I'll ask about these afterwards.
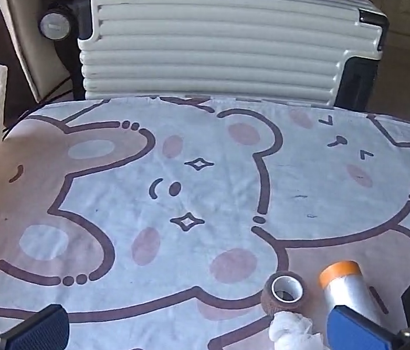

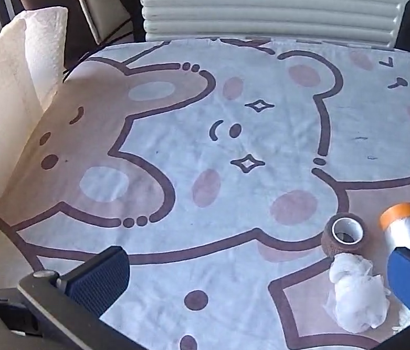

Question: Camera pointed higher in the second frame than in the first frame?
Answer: no

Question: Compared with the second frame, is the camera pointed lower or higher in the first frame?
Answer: higher

